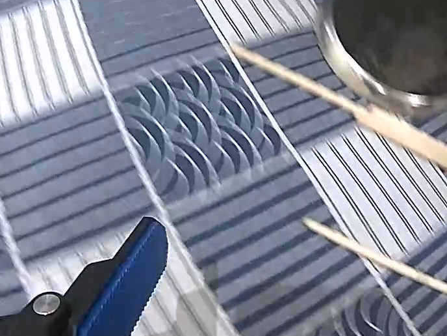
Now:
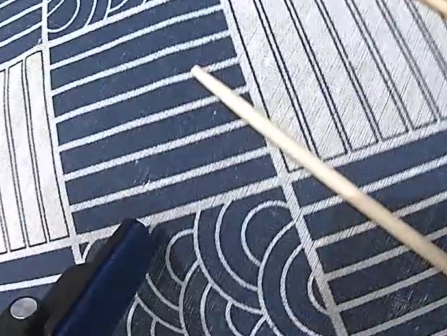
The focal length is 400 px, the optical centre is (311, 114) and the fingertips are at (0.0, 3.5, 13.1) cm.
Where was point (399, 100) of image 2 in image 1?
[422, 216]
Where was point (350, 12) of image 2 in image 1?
[381, 167]
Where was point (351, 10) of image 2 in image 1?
[381, 165]
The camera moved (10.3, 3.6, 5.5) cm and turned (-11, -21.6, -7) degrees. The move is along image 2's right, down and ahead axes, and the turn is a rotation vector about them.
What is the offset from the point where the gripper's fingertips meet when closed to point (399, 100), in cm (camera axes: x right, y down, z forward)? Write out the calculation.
In image 1: (422, 216)
Lens distortion: small
With the camera's turn undone = (422, 216) rotated by (11, 21.6, 7) degrees = (593, 173)
Disparity in x = 593 - 399 = 194 px
Pixels from centre = 593 - 311 = 282 px
Depth = (focal length * move right - pixels from centre * move ahead) / disparity = (400 * 10.3 - 282 * 5.5) / 194 = (4120 - 1551) / 194 = 2569 / 194 = 13.2 cm
Right of the camera = (x - centre x) * depth / focal length = (399 - 311) * 13.2 / 400 = 2.9 cm
Down from the camera = (y - centre y) * depth / focal length = (100 - 114) * 13.2 / 400 = -0.5 cm
Offset = (right, down, depth) - fingertips = (2.9, -0.5, 13.2) - (0.0, 3.5, 13.1) = (2.9, -4.0, 0.1) cm
Between the fingers? no
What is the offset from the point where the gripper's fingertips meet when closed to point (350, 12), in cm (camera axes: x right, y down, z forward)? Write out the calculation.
In image 1: (381, 167)
Lens distortion: small
With the camera's turn undone = (381, 167) rotated by (11, 21.6, 7) degrees = (551, 111)
Disparity in x = 551 - 350 = 201 px
Pixels from centre = 551 - 311 = 240 px
Depth = (focal length * move right - pixels from centre * move ahead) / disparity = (400 * 10.3 - 240 * 5.5) / 201 = (4120 - 1320) / 201 = 2800 / 201 = 13.9 cm
Right of the camera = (x - centre x) * depth / focal length = (350 - 311) * 13.9 / 400 = 1.4 cm
Down from the camera = (y - centre y) * depth / focal length = (12 - 114) * 13.9 / 400 = -3.5 cm
Offset = (right, down, depth) - fingertips = (1.4, -3.5, 13.9) - (0.0, 3.5, 13.1) = (1.4, -7.0, 0.8) cm
Between the fingers? no
